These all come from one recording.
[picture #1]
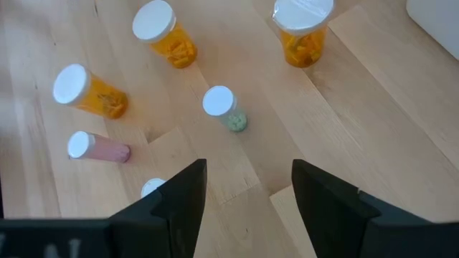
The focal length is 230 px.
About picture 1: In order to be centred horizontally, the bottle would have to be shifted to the right.
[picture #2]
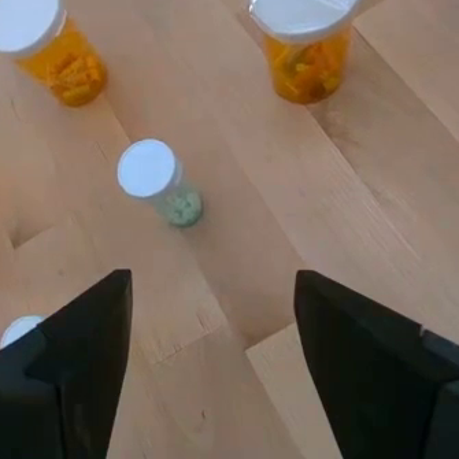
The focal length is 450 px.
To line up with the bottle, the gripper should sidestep left.
